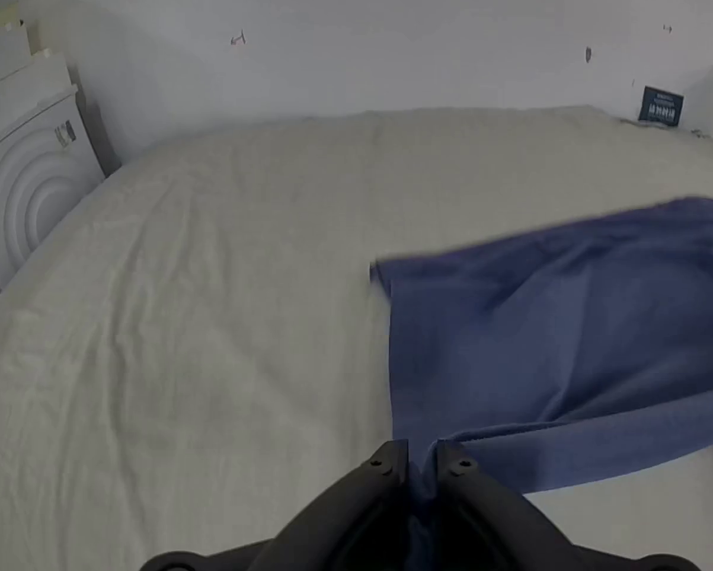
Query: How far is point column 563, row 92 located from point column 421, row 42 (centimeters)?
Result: Approximately 43.0 cm
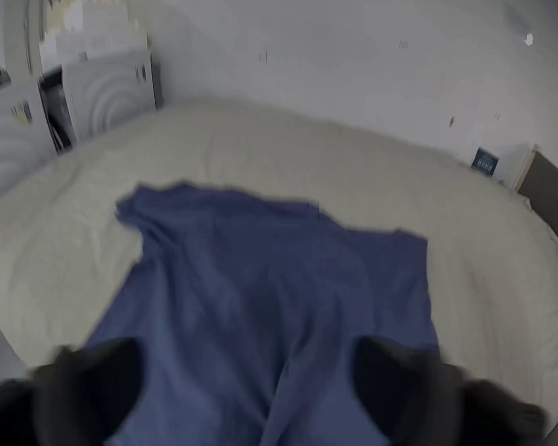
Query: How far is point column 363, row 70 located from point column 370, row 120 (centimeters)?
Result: Approximately 25.0 cm
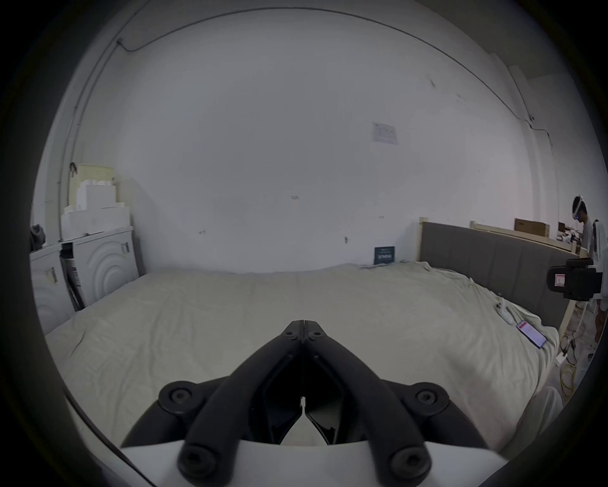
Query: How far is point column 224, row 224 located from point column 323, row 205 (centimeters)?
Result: Approximately 65.8 cm
